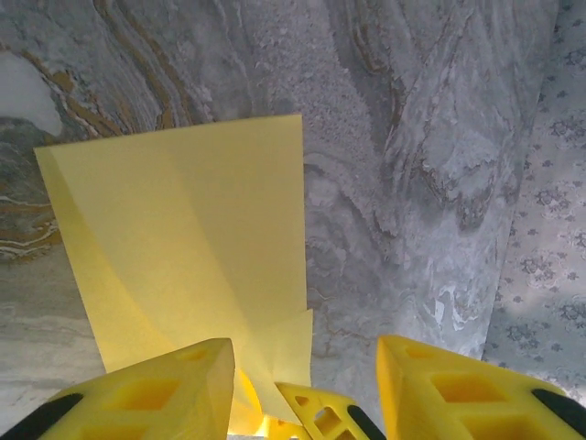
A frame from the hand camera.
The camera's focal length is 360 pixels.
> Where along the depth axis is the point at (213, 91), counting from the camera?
5.3 in.
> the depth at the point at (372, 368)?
10.6 in.
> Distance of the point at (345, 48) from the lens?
7.3 in.
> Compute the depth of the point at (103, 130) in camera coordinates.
4.3 in.
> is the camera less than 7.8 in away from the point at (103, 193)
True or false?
True.
